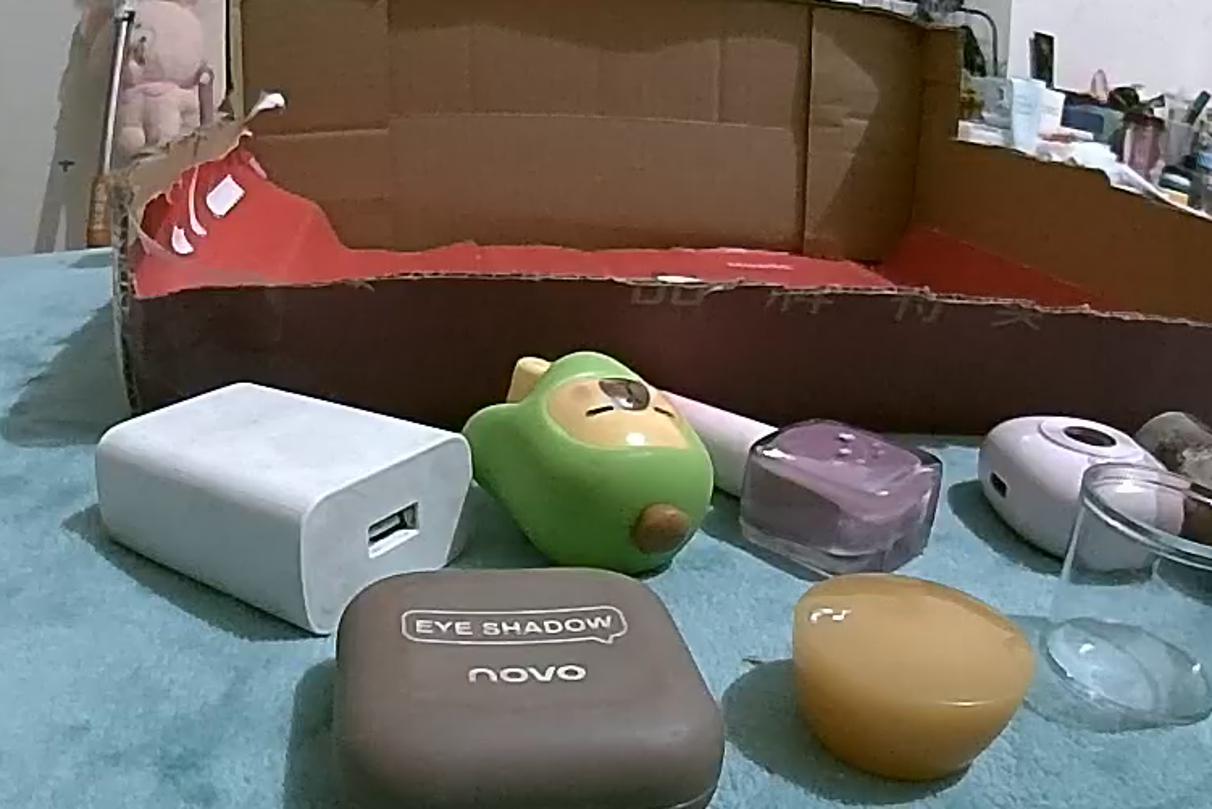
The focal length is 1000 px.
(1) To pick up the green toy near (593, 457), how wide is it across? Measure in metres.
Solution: 0.042
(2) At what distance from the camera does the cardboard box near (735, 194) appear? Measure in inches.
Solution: 18.3
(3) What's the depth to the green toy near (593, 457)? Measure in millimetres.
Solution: 170
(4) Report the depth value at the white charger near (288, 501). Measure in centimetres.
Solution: 15.3
